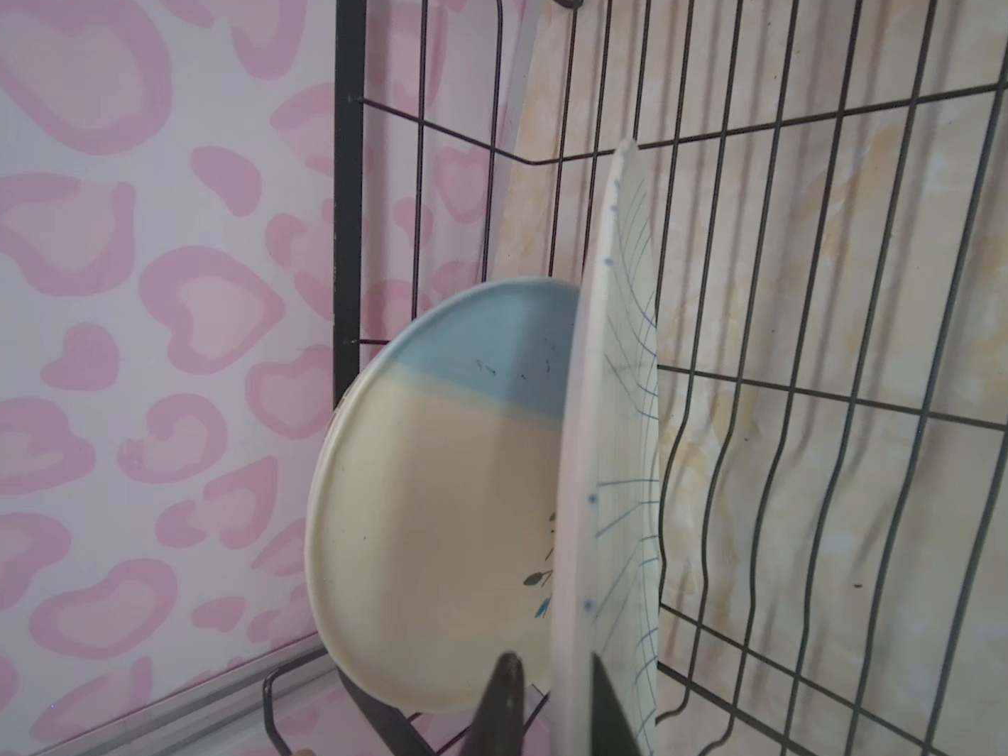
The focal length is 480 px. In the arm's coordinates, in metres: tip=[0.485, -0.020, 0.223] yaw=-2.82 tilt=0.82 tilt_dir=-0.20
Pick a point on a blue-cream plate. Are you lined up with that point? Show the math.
Blue-cream plate: at (442, 499)
Where the gripper would land if lowered vertically: (809, 482)
Offset right in the image ≈ -0.118 m
Offset up in the image ≈ 0.000 m
Image right, in the arm's axes = (cos(yaw), sin(yaw)) = (cos(-2.82), sin(-2.82)) = (-0.949, -0.316)
Image up, in the arm's axes = (-sin(yaw), cos(yaw)) = (0.316, -0.949)
Move = offset right × image right + offset up × image up = -0.118 × (-0.949, -0.316) + 0.000 × (0.316, -0.949) = (0.112, 0.037) m
Goal = tip + move = (0.485, -0.020) + (0.112, 0.037) = (0.597, 0.017) m
Distance to move = √(0.112² + 0.037²) = 0.118 m
Lined up (within 0.02 m)? 0.118 ≥ 0.02, so no
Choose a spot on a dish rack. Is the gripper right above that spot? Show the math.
Dish rack: at (346, 203)
Where the gripper would land if lowered vertically: (809, 482)
Offset right in the image ≈ -0.186 m
Offset up in the image ≈ 0.136 m
Image right, in the arm's axes = (cos(yaw), sin(yaw)) = (cos(-2.82), sin(-2.82)) = (-0.949, -0.316)
Image up, in the arm's axes = (-sin(yaw), cos(yaw)) = (0.316, -0.949)
Move = offset right × image right + offset up × image up = -0.186 × (-0.949, -0.316) + 0.136 × (0.316, -0.949) = (0.219, -0.070) m
Goal = tip + move = (0.485, -0.020) + (0.219, -0.070) = (0.704, -0.090) m
Distance to move = √(0.219² + (-0.070)²) = 0.230 m
Lined up (within 0.02 m)? 0.230 ≥ 0.02, so no
